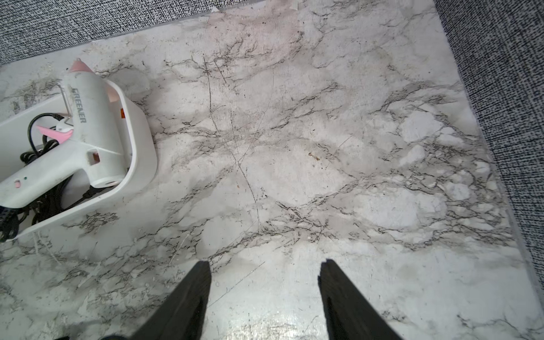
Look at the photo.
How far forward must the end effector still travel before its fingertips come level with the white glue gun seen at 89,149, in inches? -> Looks like 5.7 in.
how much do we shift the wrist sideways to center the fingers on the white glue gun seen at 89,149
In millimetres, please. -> From here, 211 mm left.
